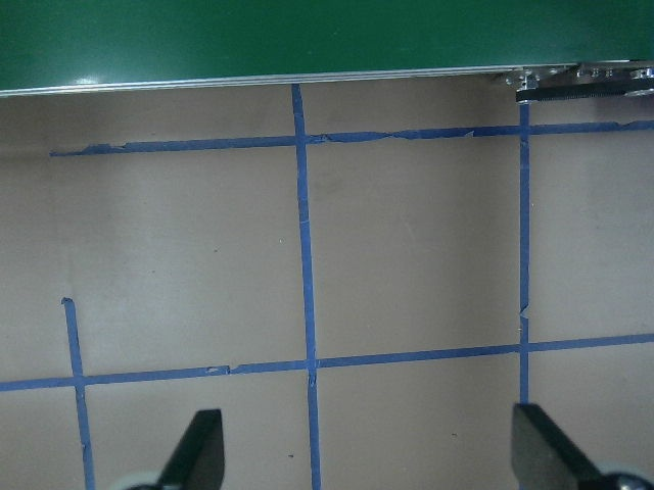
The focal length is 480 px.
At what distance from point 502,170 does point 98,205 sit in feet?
1.38

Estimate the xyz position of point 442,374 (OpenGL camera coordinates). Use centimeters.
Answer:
(12.6, -14.4, -52.9)

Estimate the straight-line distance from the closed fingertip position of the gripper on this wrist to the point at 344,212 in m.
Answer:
0.35

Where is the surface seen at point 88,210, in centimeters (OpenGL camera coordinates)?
(-24.4, 3.5, -48.1)

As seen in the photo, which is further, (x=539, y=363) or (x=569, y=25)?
(x=539, y=363)

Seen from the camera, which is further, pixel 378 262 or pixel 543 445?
pixel 378 262

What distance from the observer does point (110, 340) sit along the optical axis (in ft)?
1.63

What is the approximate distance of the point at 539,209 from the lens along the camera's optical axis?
515mm

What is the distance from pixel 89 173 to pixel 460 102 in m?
0.39

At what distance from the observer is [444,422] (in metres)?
0.54

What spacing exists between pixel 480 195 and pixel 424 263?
94mm

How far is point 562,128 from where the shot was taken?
50.7 centimetres

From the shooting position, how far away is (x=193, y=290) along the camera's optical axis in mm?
498

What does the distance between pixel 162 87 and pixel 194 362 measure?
0.918 ft

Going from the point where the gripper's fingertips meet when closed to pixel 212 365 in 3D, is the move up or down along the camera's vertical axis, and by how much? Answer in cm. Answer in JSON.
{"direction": "down", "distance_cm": 7.2}

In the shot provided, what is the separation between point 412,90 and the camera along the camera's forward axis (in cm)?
49.0

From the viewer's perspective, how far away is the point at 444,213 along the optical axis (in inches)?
20.01

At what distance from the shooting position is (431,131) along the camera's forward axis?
1.630ft

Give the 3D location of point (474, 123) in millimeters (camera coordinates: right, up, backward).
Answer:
(153, 128, -499)

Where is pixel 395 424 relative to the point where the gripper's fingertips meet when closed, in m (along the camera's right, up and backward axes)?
(0.063, -0.143, -0.371)

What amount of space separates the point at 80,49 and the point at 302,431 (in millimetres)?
431

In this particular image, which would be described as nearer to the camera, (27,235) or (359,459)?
(27,235)

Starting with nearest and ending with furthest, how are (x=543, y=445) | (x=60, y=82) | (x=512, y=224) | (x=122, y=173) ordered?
(x=543, y=445)
(x=60, y=82)
(x=122, y=173)
(x=512, y=224)

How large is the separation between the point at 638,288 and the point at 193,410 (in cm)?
51.2

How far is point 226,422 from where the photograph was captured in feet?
1.70

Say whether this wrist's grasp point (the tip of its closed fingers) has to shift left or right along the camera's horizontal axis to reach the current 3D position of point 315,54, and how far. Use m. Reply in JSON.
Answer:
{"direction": "left", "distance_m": 0.024}

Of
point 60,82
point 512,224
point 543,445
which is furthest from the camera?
point 512,224
